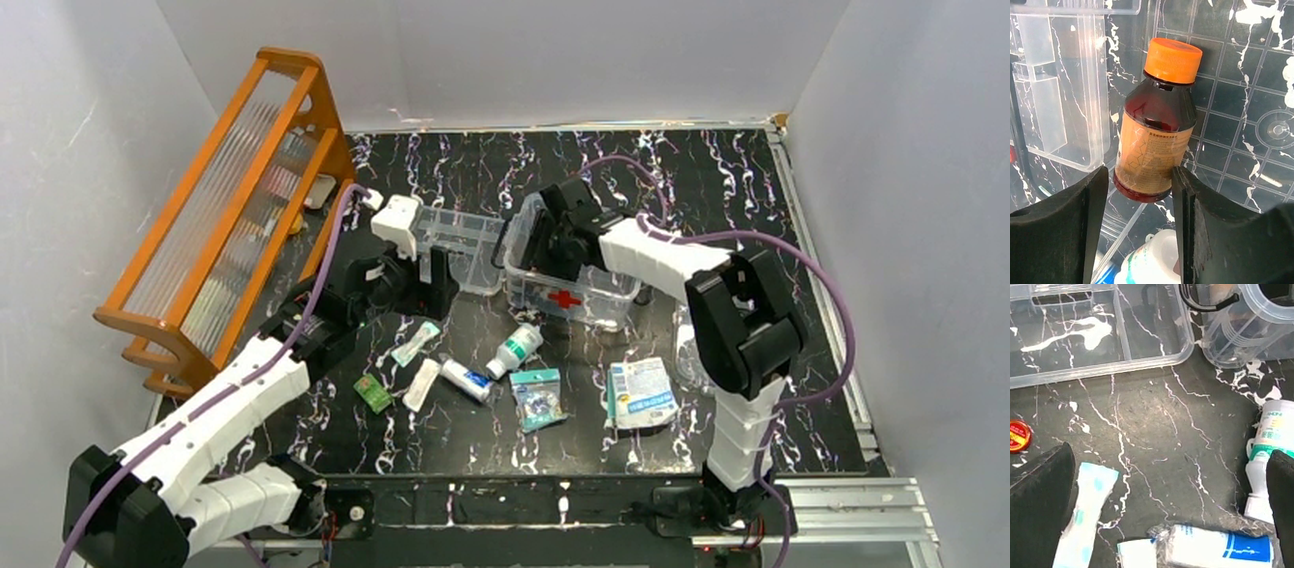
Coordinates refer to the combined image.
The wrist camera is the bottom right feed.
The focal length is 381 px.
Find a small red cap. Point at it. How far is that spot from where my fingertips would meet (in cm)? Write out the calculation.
Where the fingertips would meet: pixel (1167, 458), depth ≈ 14.9 cm
Small red cap: pixel (1015, 434), depth ≈ 29.8 cm
Ahead = object depth - fingertip depth = 29.8 - 14.9 = 14.9 cm
Right of the fingertips ≈ -12.2 cm
Down from the fingertips ≈ 0.0 cm
Total distance = √(ahead² + right² + down²) = √(14.9² + (-12.2)² + 0.0²) = 19.3 cm
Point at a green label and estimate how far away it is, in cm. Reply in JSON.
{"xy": [1280, 429], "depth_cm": 30.6}
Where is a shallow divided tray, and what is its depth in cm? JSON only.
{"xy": [1064, 374], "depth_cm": 30.0}
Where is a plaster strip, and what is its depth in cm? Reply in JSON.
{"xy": [1087, 504], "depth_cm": 29.8}
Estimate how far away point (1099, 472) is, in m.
0.305
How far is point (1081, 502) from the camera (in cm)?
29.6
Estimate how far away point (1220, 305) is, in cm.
26.9
